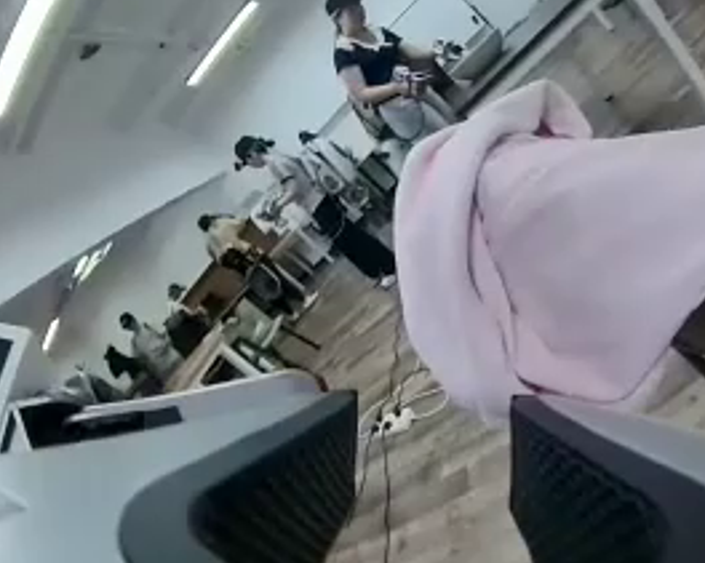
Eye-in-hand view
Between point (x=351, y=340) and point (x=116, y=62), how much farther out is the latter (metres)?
Around 0.81 m.
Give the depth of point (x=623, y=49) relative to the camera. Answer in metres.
Around 2.19 m.
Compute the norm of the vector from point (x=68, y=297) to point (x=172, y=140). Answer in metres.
Around 2.71 m.
